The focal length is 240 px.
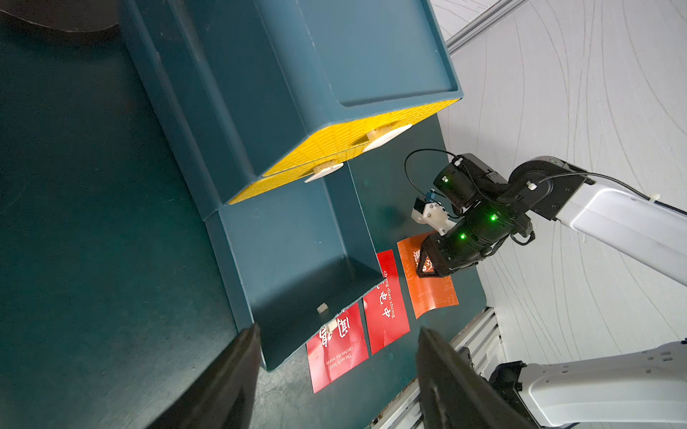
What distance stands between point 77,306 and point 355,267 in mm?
293

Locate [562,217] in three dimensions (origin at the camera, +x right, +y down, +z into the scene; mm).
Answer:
(259, 11, 280)

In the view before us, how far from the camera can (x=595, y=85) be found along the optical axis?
51.7cm

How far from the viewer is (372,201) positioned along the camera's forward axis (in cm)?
44.1

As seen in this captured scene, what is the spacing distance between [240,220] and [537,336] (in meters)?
0.800

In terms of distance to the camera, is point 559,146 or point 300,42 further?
point 559,146

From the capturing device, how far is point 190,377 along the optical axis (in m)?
0.227

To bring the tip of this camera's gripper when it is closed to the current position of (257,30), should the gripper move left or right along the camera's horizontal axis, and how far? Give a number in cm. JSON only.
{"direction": "left", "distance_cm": 3.8}

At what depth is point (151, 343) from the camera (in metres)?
0.214

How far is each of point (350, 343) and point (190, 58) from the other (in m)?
0.353

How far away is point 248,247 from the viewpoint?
0.280m

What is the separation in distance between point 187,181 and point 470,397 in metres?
0.271

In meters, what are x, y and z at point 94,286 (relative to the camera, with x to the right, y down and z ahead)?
(-0.204, 0.062, 0.199)

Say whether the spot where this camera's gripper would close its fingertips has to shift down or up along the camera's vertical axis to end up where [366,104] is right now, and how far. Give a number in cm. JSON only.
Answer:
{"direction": "up", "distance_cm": 9.9}

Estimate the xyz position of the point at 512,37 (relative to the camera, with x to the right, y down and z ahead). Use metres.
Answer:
(0.437, -0.403, 0.608)

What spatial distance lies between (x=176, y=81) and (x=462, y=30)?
751 mm

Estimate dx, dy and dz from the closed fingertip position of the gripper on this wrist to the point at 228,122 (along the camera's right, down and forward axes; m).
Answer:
(-0.069, -0.100, 0.054)

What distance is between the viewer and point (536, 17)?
57.2 cm

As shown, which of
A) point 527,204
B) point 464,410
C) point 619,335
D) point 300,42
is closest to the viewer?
point 464,410

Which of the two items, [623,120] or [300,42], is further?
[623,120]

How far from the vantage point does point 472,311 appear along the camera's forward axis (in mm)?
612

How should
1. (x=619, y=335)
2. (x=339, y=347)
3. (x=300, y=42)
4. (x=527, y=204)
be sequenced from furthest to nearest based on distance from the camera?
(x=619, y=335) → (x=339, y=347) → (x=527, y=204) → (x=300, y=42)

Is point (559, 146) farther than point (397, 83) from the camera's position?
Yes

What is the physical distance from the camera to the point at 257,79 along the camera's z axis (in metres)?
0.119

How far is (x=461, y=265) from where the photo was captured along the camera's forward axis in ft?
1.250

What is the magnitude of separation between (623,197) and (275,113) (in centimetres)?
35.5

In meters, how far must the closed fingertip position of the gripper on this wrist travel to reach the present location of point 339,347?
0.274
